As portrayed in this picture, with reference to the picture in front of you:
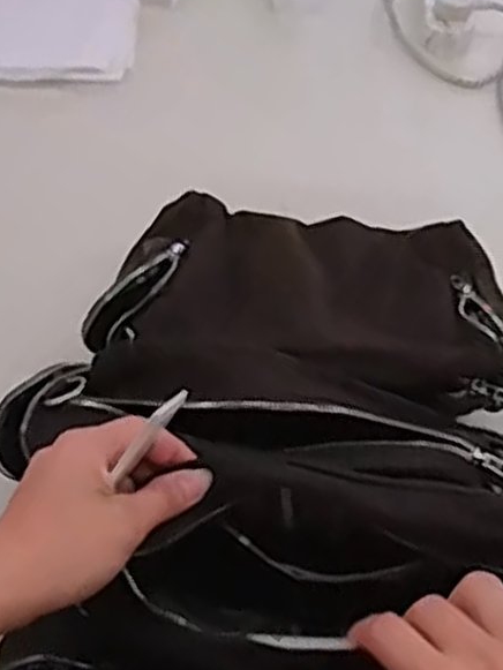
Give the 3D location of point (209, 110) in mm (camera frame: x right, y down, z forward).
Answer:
(-43, -228, 882)

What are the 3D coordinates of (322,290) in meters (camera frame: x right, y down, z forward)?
(0.050, -0.033, 0.632)

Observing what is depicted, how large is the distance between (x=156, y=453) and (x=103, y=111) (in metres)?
0.512

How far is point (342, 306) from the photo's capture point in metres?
0.622

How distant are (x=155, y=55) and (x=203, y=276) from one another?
1.332 feet

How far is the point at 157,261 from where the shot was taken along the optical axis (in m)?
0.614

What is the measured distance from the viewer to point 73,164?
0.798 meters

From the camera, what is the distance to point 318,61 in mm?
951

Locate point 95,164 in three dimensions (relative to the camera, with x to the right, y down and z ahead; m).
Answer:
(-0.145, -0.159, 0.805)

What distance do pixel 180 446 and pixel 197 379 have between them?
6.4cm

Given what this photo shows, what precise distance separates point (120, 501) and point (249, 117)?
1.870 ft

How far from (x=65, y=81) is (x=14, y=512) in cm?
60.2

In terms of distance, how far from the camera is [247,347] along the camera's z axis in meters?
0.569

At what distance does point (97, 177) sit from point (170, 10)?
29.1cm

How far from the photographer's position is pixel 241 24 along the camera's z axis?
38.39 inches

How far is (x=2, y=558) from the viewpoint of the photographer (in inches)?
14.71

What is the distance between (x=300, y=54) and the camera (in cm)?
95.4

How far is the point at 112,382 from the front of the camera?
1.668 ft
